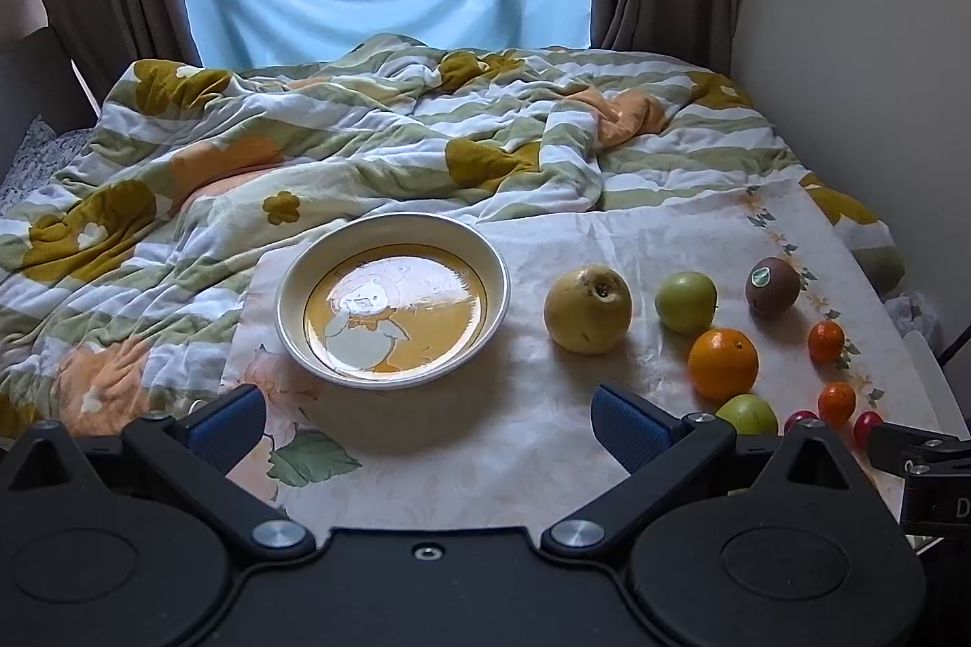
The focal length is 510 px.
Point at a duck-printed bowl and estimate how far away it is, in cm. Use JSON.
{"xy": [395, 299], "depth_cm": 43.9}
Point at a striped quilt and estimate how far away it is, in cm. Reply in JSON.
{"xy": [96, 308], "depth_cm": 73.3}
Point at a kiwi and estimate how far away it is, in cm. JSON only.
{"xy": [772, 286], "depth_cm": 36.8}
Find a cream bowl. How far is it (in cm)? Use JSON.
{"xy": [350, 244], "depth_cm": 47.7}
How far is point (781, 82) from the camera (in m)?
1.015
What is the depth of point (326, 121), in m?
0.985
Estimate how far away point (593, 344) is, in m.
0.362
